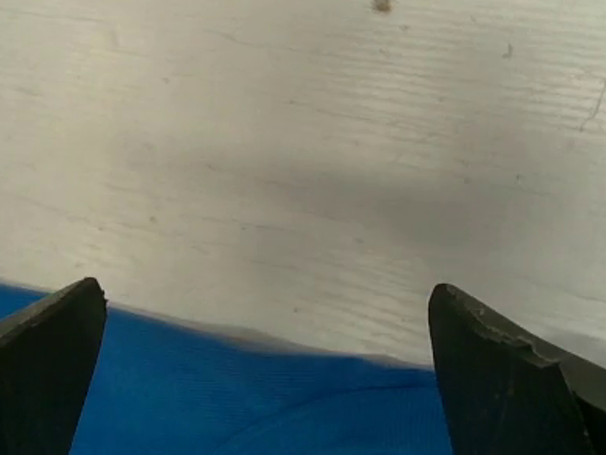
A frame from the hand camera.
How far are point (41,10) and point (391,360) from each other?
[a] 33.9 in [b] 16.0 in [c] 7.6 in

c

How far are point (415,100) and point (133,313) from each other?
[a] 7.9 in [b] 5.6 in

b

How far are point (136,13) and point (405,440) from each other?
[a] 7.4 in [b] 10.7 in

a

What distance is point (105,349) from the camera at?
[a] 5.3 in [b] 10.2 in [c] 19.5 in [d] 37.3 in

b

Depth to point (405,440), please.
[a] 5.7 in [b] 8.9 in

b

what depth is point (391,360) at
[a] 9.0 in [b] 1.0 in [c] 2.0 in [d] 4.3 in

a

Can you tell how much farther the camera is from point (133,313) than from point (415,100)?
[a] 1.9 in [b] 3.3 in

a

